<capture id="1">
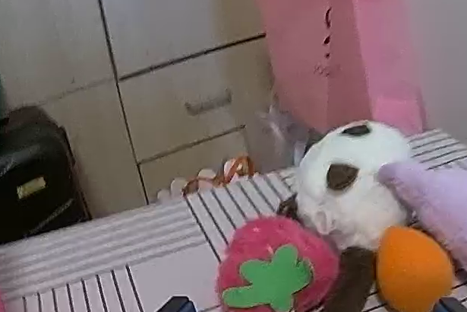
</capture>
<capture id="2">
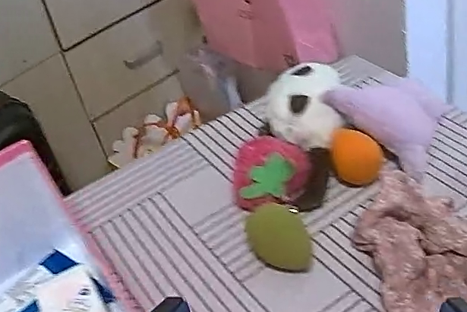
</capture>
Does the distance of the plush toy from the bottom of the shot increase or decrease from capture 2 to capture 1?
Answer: decrease
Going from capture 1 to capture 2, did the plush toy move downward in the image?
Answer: no
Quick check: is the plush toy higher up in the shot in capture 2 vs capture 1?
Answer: yes
